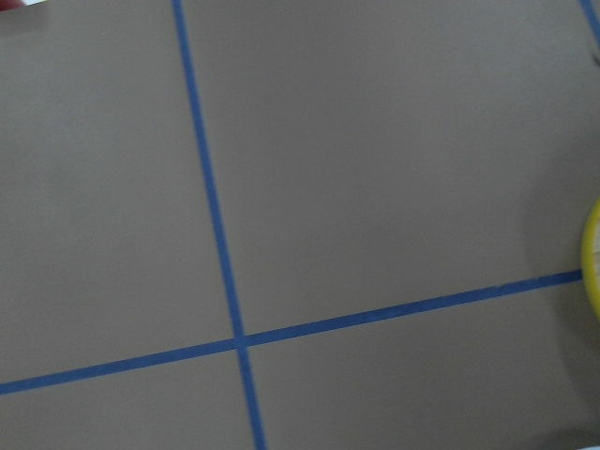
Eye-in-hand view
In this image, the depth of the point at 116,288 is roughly 16.7 inches.
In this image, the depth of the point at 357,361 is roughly 15.6 inches.
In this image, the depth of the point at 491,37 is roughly 16.9 inches.
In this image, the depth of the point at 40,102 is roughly 18.0 inches.
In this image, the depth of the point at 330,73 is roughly 17.2 inches.
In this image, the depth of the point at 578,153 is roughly 16.0 inches.
